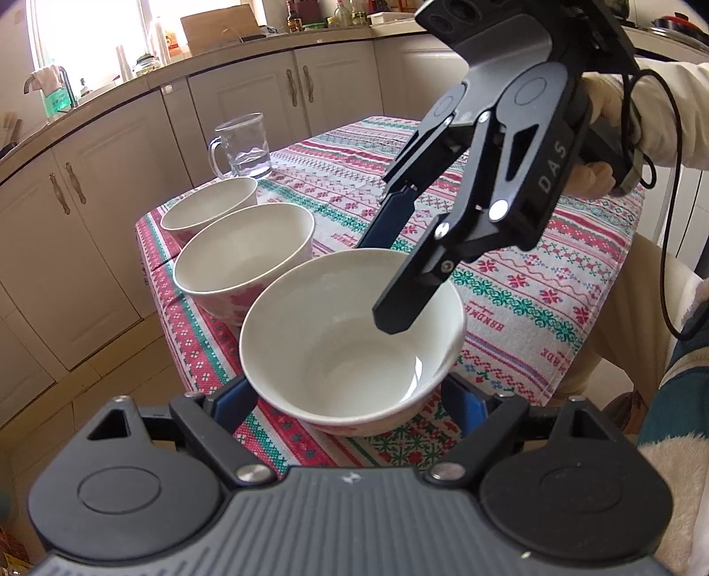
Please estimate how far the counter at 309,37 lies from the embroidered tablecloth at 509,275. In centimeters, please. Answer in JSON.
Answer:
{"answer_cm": 110.3}
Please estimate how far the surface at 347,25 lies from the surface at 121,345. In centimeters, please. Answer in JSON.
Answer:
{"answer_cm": 163.6}
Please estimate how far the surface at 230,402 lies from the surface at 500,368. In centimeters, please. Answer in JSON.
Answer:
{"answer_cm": 14.5}
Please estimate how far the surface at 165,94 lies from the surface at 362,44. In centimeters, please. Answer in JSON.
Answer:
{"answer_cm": 76.7}
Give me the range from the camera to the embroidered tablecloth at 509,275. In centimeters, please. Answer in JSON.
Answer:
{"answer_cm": 23.2}
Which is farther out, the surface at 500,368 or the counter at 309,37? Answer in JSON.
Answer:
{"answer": "counter at 309,37"}
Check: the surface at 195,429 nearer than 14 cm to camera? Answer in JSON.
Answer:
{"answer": true}
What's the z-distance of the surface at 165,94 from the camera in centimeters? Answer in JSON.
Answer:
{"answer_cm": 72.3}
